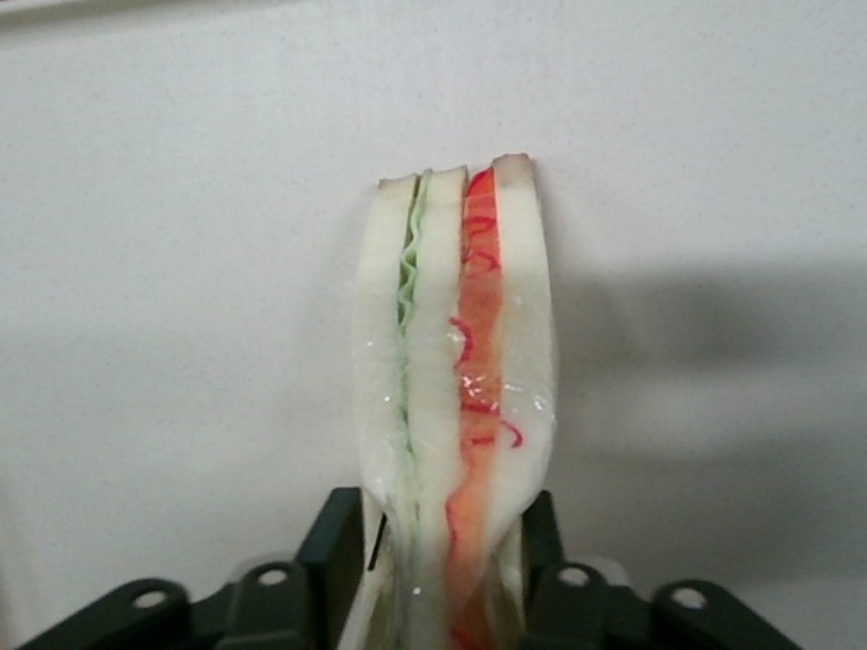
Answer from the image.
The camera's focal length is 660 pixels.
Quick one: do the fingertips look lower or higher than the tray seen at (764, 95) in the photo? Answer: lower
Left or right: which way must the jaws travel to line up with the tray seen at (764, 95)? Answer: right
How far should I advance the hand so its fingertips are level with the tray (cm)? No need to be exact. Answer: 4 centimeters
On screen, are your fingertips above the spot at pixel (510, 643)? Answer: yes
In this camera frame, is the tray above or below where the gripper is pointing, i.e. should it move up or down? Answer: up
